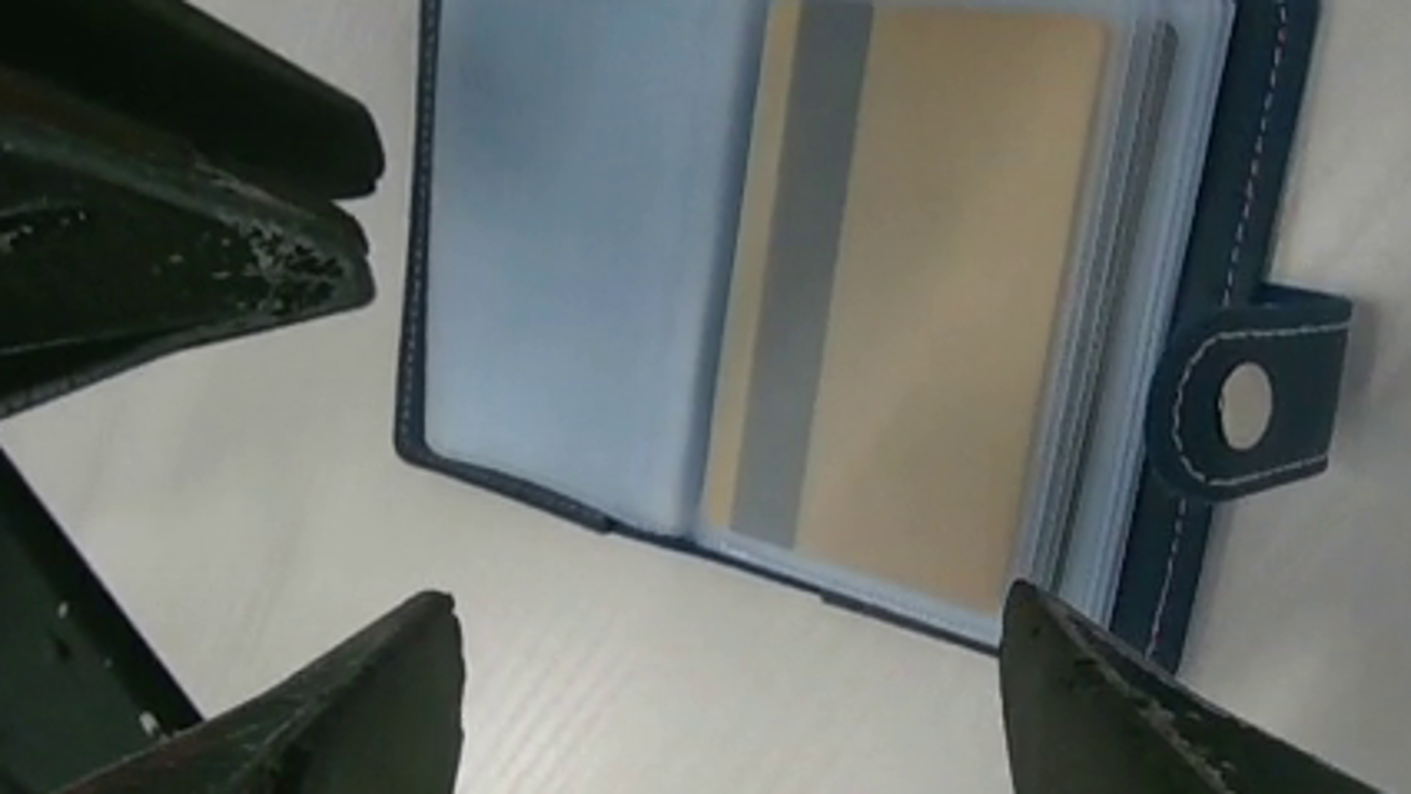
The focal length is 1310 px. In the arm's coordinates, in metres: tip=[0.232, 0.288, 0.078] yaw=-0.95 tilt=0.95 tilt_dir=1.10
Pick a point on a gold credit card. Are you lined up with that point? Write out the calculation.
Gold credit card: pixel (917, 131)
Spot straight below the gripper: (941, 555)
Gap right in the image ≈ -0.003 m
Gap up in the image ≈ 0.064 m
Image right, in the arm's axes = (cos(yaw), sin(yaw)) = (cos(-0.95), sin(-0.95)) = (0.582, -0.813)
Image up, in the arm's axes = (-sin(yaw), cos(yaw)) = (0.813, 0.582)
Move = gap right · image right + gap up · image up = -0.003 · (0.582, -0.813) + 0.064 · (0.813, 0.582) = (0.050, 0.040) m
New position = tip + move = (0.232, 0.288) + (0.050, 0.040) = (0.282, 0.328) m
Length of the move = √(0.050² + 0.040²) = 0.064 m
Lined up (within 0.02 m)? 0.064 ≥ 0.02, so no
